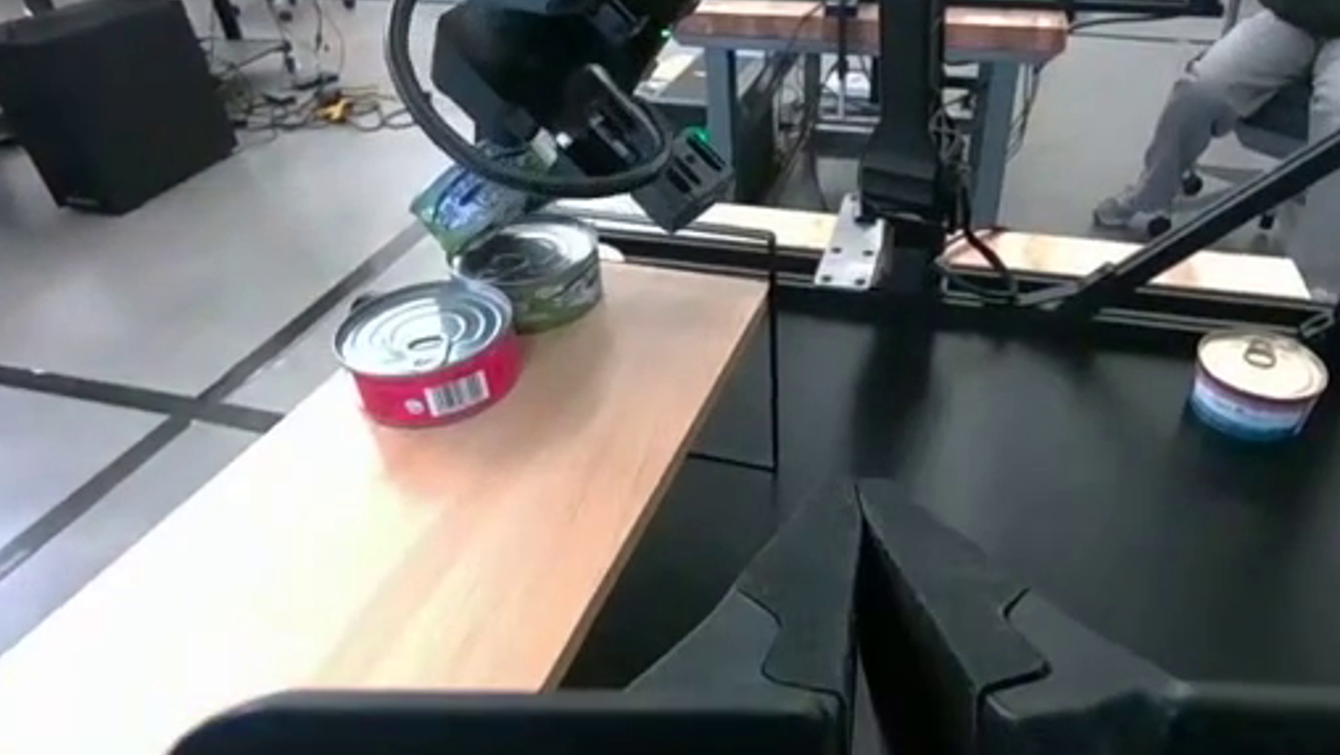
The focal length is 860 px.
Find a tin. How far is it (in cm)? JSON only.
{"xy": [1262, 376], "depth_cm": 61.3}
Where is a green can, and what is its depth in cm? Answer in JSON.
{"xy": [528, 260], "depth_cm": 47.8}
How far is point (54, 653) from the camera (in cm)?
31.0
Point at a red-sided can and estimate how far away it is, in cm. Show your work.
Position in the image: (423, 341)
Edges: (350, 370), (516, 337)
Size in the image = √((516 − 350)² + (370 − 337)²) = 169 px
Physical size ≈ 7.8 cm
Distance from the camera = focal length × physical size / size in the image = 860 × 7.8 / 169 = 39.7 cm
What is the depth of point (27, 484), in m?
1.82
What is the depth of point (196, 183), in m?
3.10
